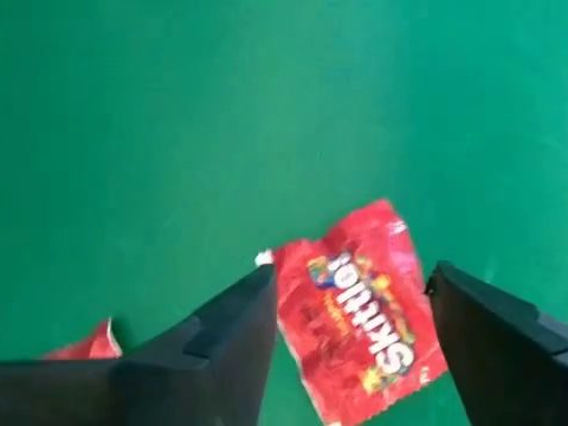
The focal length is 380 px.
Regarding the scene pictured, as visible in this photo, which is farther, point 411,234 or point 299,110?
point 299,110

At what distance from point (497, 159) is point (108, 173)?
7.84 inches

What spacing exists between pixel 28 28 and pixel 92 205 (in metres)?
0.119

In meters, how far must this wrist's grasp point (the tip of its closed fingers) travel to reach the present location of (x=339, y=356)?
0.073

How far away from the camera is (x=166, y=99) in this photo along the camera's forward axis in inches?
8.39

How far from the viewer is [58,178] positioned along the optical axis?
0.208m

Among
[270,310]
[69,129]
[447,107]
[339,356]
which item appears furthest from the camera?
[69,129]

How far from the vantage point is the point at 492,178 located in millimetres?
182

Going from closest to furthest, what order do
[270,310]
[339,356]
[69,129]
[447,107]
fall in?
[270,310], [339,356], [447,107], [69,129]

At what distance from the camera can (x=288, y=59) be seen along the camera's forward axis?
212 mm

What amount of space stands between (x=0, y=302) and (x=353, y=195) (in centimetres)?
17.6

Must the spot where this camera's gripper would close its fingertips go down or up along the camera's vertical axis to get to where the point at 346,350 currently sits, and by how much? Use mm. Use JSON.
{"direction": "down", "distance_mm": 42}

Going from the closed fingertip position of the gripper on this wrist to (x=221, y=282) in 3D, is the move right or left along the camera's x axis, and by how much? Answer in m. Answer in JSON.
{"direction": "left", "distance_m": 0.050}

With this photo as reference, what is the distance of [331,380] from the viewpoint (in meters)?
0.164

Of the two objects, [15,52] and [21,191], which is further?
[15,52]

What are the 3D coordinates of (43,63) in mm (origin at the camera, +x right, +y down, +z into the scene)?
(-134, -84, 228)

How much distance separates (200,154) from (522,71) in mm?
178

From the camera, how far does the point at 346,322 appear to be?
0.551 feet

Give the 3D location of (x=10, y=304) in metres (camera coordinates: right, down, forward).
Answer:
(-0.129, 0.043, 0.194)

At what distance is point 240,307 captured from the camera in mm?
78

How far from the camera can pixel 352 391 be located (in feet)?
0.529

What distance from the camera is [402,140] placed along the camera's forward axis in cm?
19.3

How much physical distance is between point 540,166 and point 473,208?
1.66 inches

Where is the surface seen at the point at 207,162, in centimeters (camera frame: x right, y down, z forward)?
(-3.9, -2.6, 20.1)

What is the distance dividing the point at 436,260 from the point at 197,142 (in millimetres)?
134

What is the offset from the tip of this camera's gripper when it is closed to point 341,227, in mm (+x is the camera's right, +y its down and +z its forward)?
(6, -11, 76)
